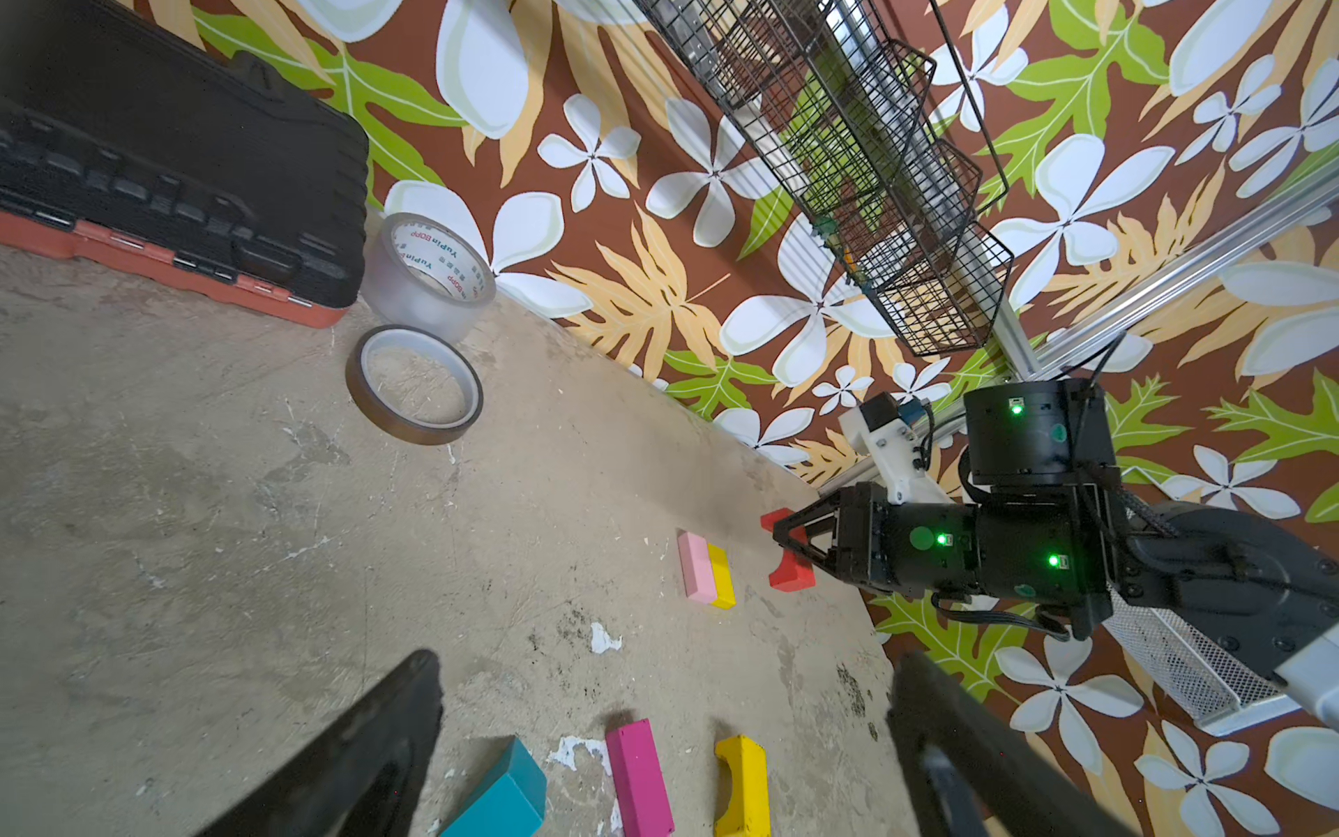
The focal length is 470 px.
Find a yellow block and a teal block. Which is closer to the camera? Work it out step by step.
Yellow block: at (722, 602), depth ~ 46.6 cm
Teal block: at (504, 806), depth ~ 22.7 cm
Compare the depths: 22.7 < 46.6
Closer: teal block
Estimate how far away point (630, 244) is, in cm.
53.6
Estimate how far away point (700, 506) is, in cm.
55.5
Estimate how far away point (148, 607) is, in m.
0.196
